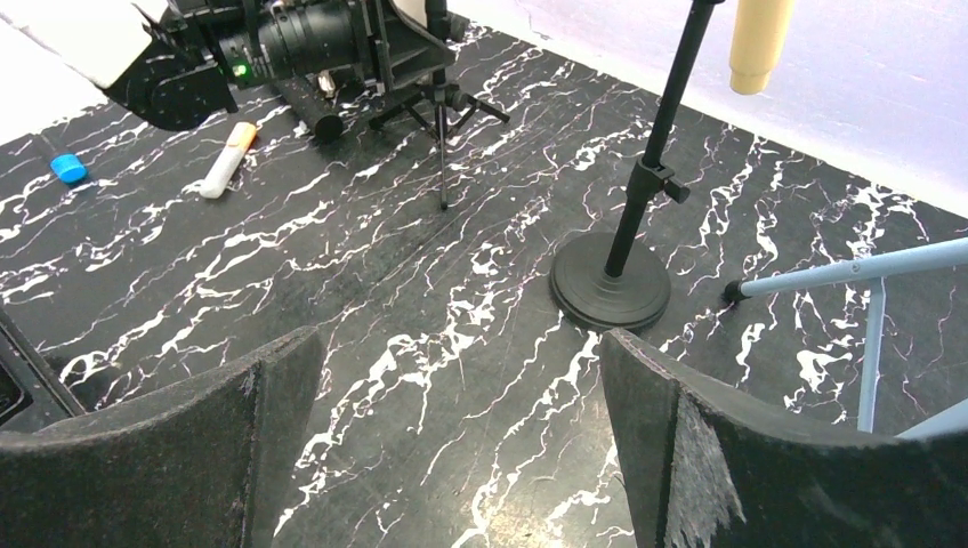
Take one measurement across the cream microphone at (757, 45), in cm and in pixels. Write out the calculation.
True span ≈ 3.0 cm
Endpoints: (733, 41), (781, 49)
Apparent span = √((781 - 733)² + (49 - 41)²) = 49 px
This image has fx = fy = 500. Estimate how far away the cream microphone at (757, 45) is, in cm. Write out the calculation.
Depth = focal length × true span / apparent span = 500 × 3.0 / 49 = 30.6 cm
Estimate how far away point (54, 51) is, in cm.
31.4
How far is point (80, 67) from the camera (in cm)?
32.4
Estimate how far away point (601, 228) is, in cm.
51.8
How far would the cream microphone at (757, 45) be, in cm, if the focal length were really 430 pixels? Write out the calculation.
Depth = focal length × true span / apparent span = 430 × 3.0 / 49 = 26.3 cm
